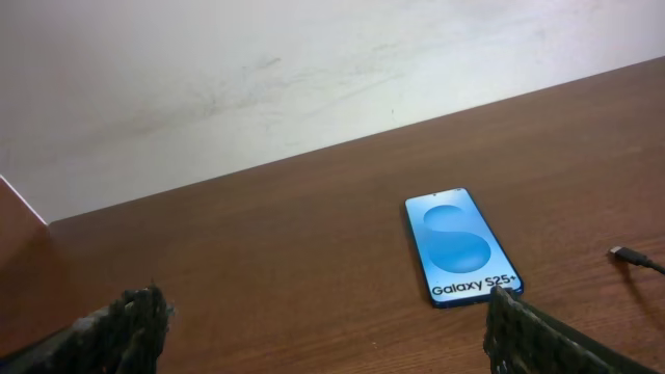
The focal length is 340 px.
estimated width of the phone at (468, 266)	7.4 centimetres
